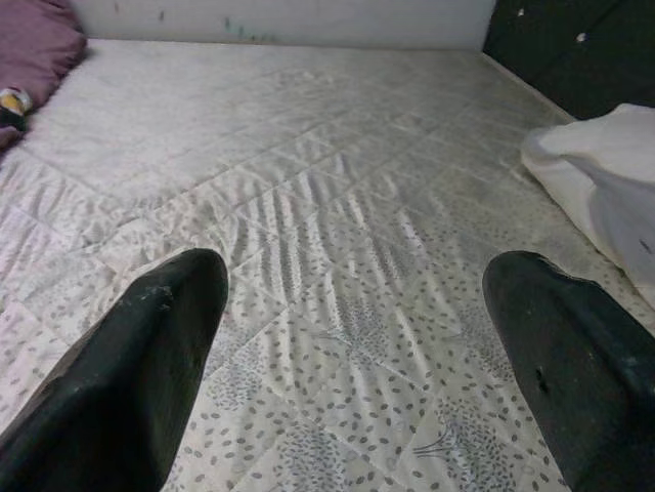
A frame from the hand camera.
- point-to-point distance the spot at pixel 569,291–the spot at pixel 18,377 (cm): 52
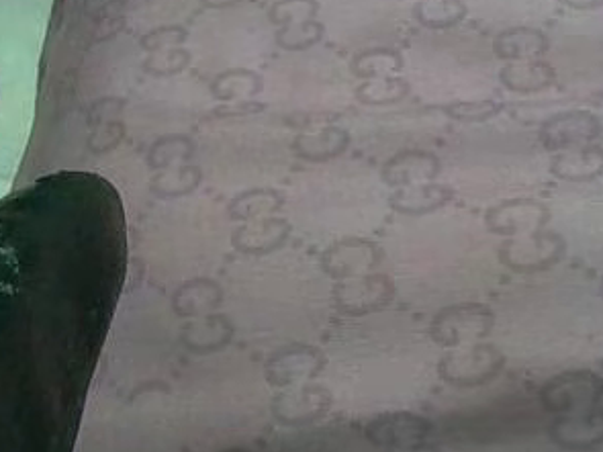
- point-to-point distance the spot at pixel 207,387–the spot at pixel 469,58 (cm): 9
